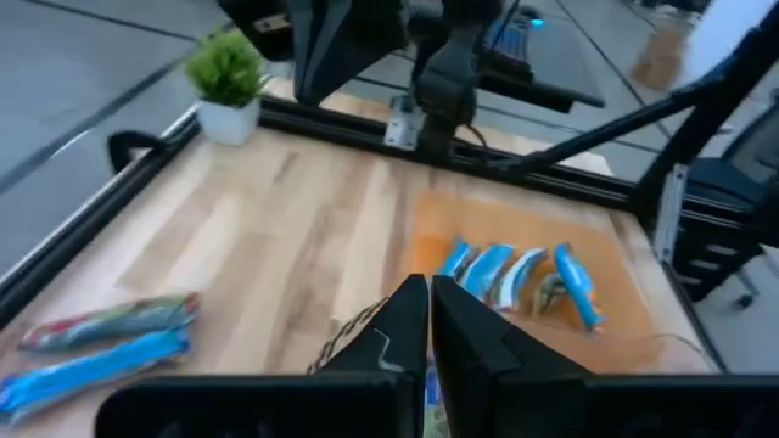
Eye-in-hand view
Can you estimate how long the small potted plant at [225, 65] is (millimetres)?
Estimated 147 mm.
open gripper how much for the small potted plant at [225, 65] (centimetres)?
Around 9.6 cm, I'd say.
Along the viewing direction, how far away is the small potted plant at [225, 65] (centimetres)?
The depth is 50.9 cm.
